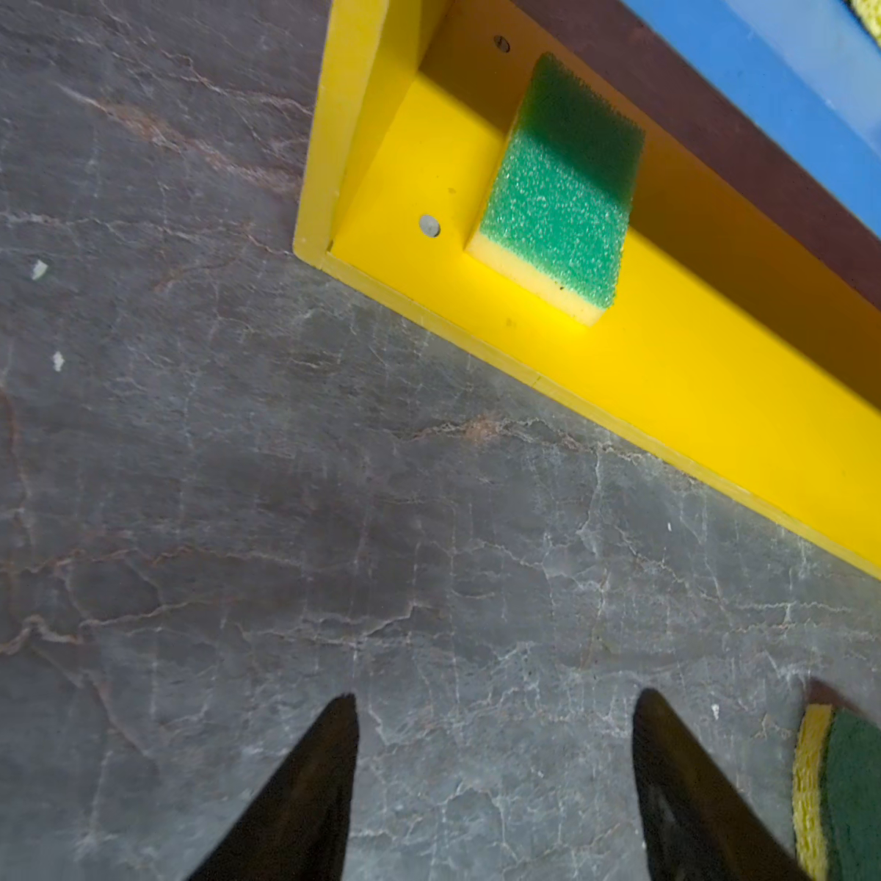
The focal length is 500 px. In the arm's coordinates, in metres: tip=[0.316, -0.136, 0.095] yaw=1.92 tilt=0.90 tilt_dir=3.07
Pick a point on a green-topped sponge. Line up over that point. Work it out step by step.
Green-topped sponge: at (552, 230)
Going straight down, the gripper lands at: (370, 679)
Error right in the image ≈ 0.058 m
Error up in the image ≈ 0.167 m
Image right, in the arm's axes = (cos(yaw), sin(yaw)) = (cos(1.92), sin(1.92)) = (-0.342, 0.940)
Image up, in the arm's axes = (-sin(yaw), cos(yaw)) = (-0.940, -0.342)
Move = error right × image right + error up × image up = 0.058 × (-0.342, 0.940) + 0.167 × (-0.940, -0.342) = (-0.177, -0.003) m
Goal = tip + move = (0.316, -0.136) + (-0.177, -0.003) = (0.139, -0.139) m
Distance to move = √((-0.177)² + (-0.003)²) = 0.177 m
Lined up already (within 0.02 m)? 0.177 ≥ 0.02, so no
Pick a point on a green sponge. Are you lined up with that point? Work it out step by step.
Green sponge: at (865, 839)
Going straight down, the gripper lands at: (370, 679)
Error right in the image ≈ 0.218 m
Error up in the image ≈ -0.070 m
Image right, in the arm's axes = (cos(yaw), sin(yaw)) = (cos(1.92), sin(1.92)) = (-0.342, 0.940)
Image up, in the arm's axes = (-sin(yaw), cos(yaw)) = (-0.940, -0.342)
Move = error right × image right + error up × image up = 0.218 × (-0.342, 0.940) + (-0.070) × (-0.940, -0.342) = (-0.009, 0.229) m
Goal = tip + move = (0.316, -0.136) + (-0.009, 0.229) = (0.307, 0.093) m
Distance to move = √((-0.009)² + 0.229²) = 0.229 m
Lined up (within 0.02 m)? 0.229 ≥ 0.02, so no
